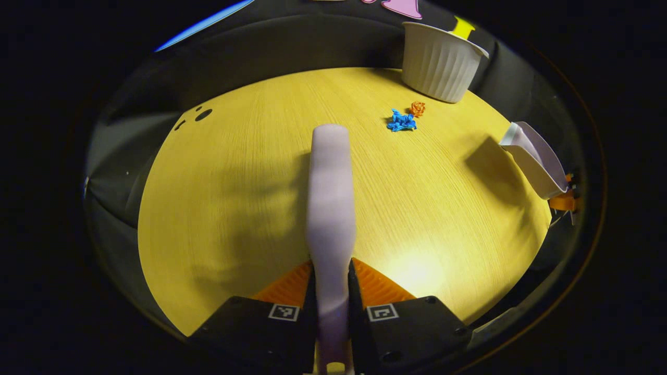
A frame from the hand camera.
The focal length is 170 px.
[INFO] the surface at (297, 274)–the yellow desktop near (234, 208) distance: 123 mm
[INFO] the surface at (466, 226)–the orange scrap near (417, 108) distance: 231 mm
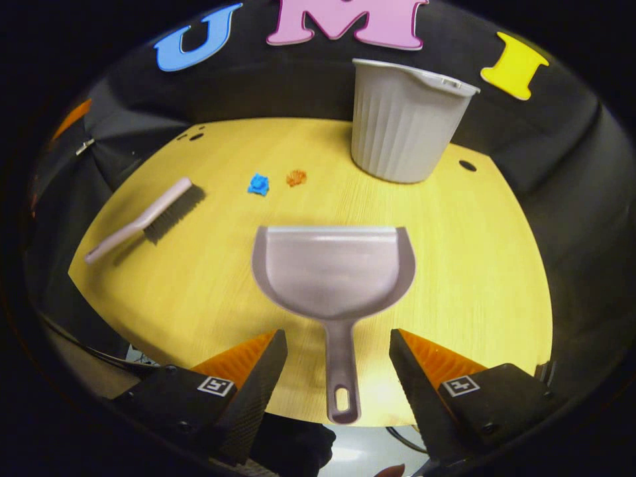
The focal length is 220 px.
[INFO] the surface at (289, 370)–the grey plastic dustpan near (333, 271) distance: 158 mm
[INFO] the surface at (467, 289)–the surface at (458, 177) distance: 324 mm
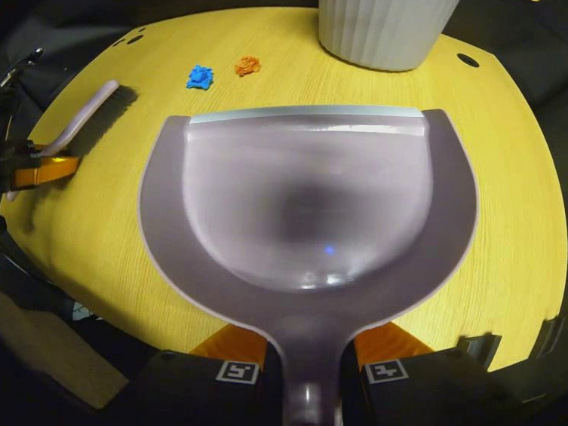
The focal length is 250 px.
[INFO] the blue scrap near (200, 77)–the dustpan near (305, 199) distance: 283 mm
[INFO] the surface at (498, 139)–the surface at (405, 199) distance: 251 mm
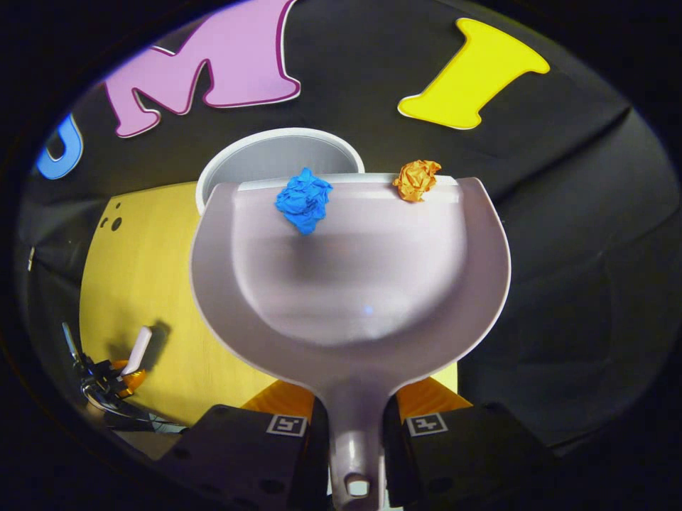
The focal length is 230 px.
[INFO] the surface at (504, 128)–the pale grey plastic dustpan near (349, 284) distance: 447 mm
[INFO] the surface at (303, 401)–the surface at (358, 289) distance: 101 mm
